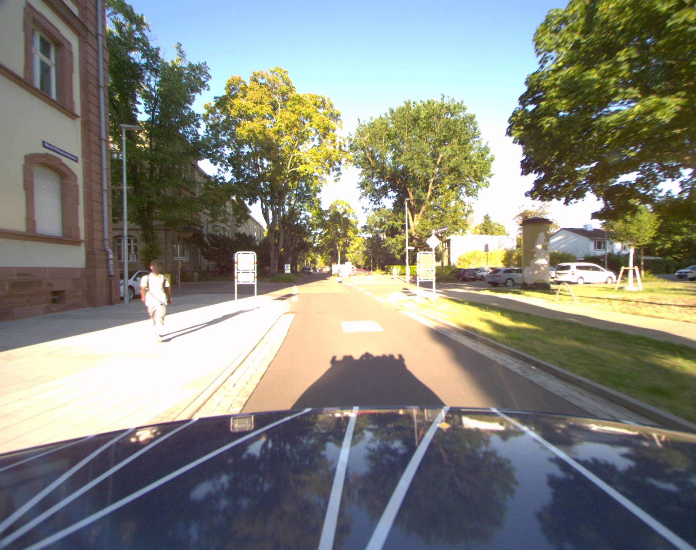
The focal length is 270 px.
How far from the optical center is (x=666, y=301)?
33.5ft

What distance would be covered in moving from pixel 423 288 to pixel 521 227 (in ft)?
26.9

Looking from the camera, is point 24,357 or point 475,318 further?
point 475,318

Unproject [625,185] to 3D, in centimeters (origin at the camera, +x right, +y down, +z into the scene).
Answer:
(1012, -326, 937)

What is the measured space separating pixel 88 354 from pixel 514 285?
22.5 meters

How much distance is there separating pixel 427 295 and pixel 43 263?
15.7 meters

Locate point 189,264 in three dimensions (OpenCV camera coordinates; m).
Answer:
(-19.90, -1.31, 34.54)

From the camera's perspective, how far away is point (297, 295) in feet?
55.8

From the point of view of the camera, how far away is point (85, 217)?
9959 millimetres

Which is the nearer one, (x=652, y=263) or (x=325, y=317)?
(x=325, y=317)

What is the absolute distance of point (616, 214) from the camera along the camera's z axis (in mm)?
9257

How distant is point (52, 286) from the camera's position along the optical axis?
870cm

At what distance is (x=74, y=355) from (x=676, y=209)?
1756 cm

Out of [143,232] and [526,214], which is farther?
[526,214]

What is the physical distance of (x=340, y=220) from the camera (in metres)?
46.8

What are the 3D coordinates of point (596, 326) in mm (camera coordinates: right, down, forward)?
(6392, 1332, 6661)

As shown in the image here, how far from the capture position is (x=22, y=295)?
7.83 m

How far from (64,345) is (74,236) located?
5.67 m

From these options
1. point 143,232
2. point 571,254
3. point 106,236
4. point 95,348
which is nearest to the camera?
point 95,348

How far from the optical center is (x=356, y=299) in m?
14.5

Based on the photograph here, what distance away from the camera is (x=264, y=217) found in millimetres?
32023

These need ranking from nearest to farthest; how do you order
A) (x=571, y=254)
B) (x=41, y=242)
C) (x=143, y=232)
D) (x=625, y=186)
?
(x=41, y=242), (x=625, y=186), (x=143, y=232), (x=571, y=254)

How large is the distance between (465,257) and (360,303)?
26481mm
